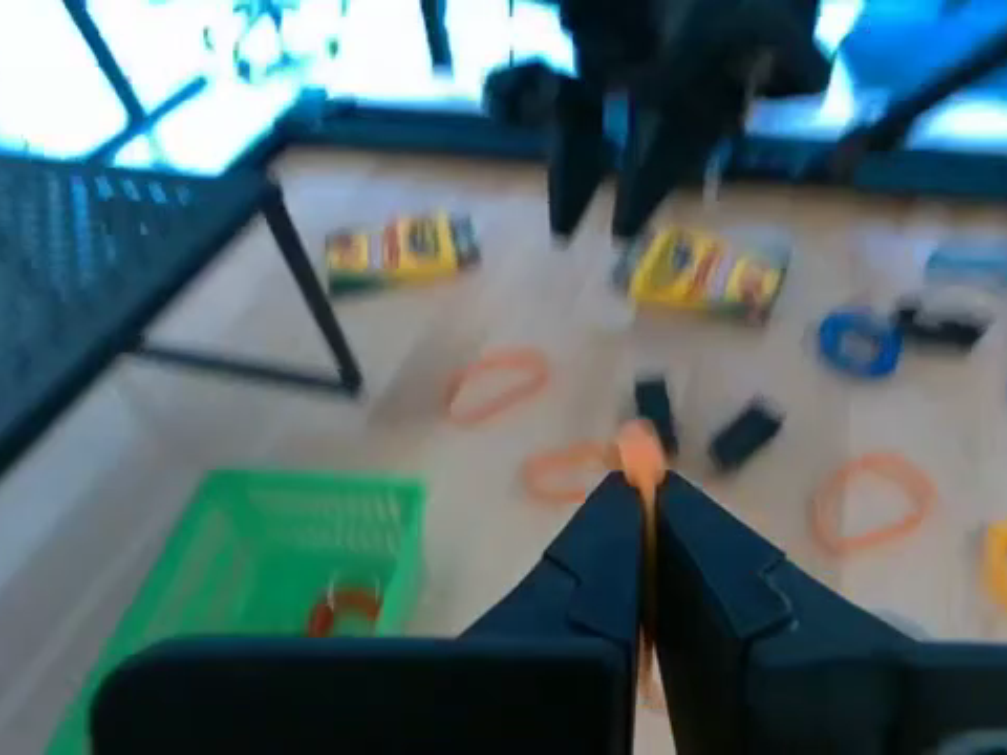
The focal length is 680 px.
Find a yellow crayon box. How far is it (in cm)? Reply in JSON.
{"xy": [422, 250], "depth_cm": 52.2}
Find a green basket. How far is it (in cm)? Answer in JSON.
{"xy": [282, 533], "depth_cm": 34.9}
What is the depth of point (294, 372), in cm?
45.2
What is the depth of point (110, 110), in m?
2.610
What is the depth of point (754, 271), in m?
0.483
